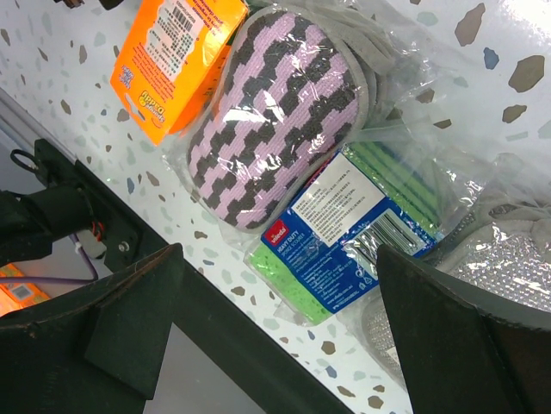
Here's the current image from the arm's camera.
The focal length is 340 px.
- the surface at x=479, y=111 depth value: 0.199 m
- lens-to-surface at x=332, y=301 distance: 0.228 m
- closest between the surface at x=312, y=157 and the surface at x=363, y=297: the surface at x=312, y=157
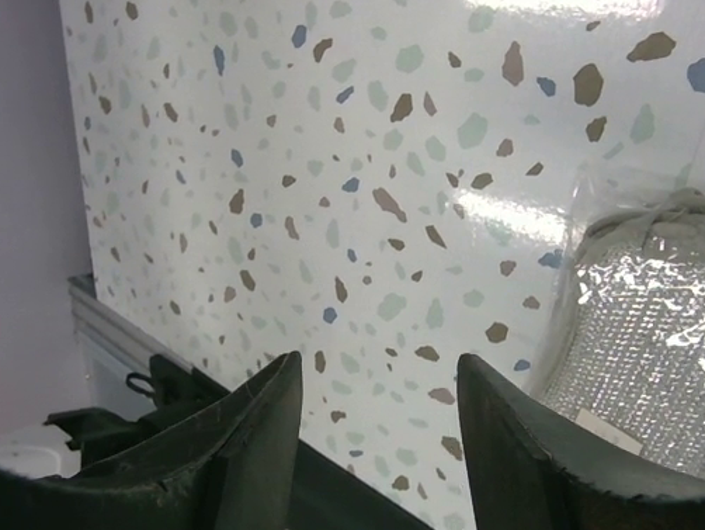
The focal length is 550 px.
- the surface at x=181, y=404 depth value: 0.552 m
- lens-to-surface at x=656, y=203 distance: 0.255 m
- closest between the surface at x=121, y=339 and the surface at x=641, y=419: the surface at x=641, y=419
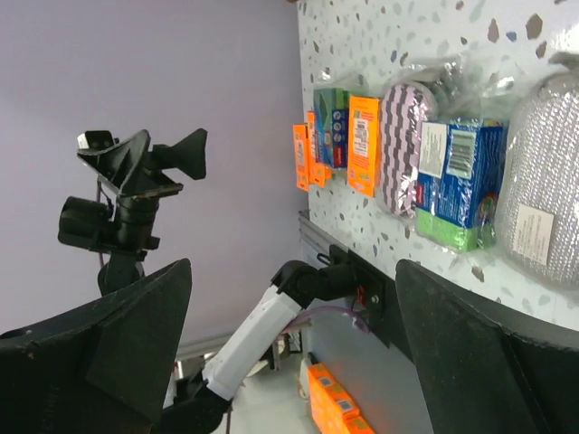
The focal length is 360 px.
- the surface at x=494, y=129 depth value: 0.295 m
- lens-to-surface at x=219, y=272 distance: 0.888 m
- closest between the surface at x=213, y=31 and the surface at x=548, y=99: the surface at x=548, y=99
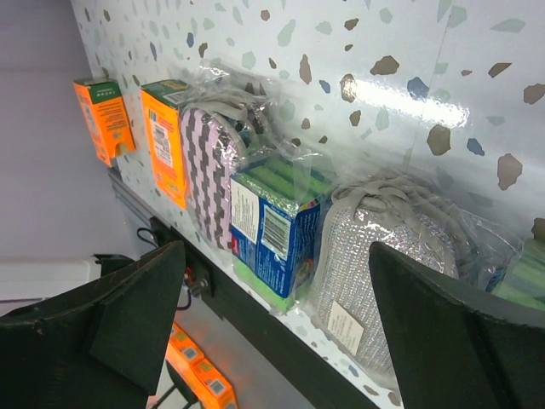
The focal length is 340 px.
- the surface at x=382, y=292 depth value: 0.130 m
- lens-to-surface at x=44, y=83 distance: 0.583 m
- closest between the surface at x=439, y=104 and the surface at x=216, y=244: the surface at x=439, y=104
